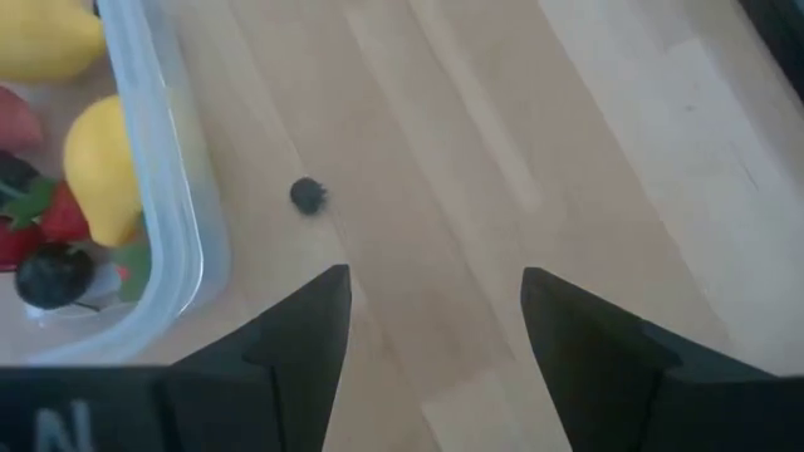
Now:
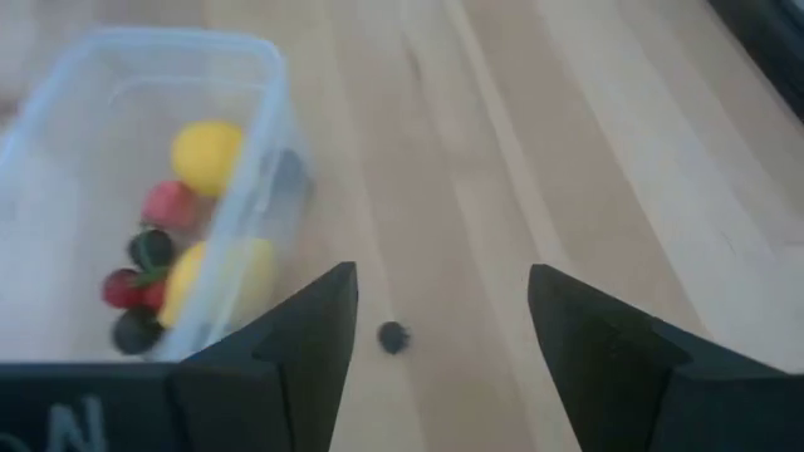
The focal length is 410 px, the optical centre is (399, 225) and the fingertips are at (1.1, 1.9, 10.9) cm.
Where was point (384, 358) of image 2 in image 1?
[299, 220]
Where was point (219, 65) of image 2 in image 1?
out of view
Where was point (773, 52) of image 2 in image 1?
out of view
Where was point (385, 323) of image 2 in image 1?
[297, 180]
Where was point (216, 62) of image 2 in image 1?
out of view
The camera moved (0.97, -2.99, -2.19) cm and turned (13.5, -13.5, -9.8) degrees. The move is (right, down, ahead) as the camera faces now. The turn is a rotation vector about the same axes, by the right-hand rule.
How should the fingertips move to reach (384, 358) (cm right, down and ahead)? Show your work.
Same point in image 1: (299, 220)
Lens distortion: small
With the camera's turn undone = (299, 220) rotated by (-13.5, 13.5, 9.8) degrees = (390, 308)
Parallax in y = 308 − 358 = -50 px
Pixels from centre = 308 − 225 = 83 px
Depth = (focal length × move down − pixels from centre × move ahead) ÷ parallax = (410 × (-2.99) − 83 × (-2.19)) ÷ (-50) = (-1225.9 − (-181.77)) ÷ (-50) = -1044.13 ÷ (-50) = 20.9 cm
Right of the camera = (x − centre x) × depth ÷ focal length = (384 − 399) × 20.9 ÷ 410 = -0.8 cm
Down from the camera = (y − centre y) × depth ÷ focal length = (358 − 225) × 20.9 ÷ 410 = 6.8 cm
From the fingertips = (right, down, depth) − fingertips = (-0.8, 6.8, 20.9) − (1.1, 1.9, 10.9) = (-1.9, 4.9, 10.0) cm
Is that point where the fingertips would close? no
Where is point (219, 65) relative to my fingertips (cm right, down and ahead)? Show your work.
Same point in image 1: out of view, so can't triangulate
Estimated depth ≈ 20.5 cm
Right of the camera = (x − centre x) × depth ÷ focal length = (219 − 399) × 20.5 ÷ 410 = -9.0 cm
Down from the camera = (y − centre y) × depth ÷ focal length = (65 − 225) × 20.5 ÷ 410 = -8.0 cm
From the fingertips = (right, down, depth) − fingertips = (-9.0, -8.0, 20.5) − (1.1, 1.9, 10.9) = (-10.1, -9.9, 9.6) cm
Is that point where the fingertips would close? no
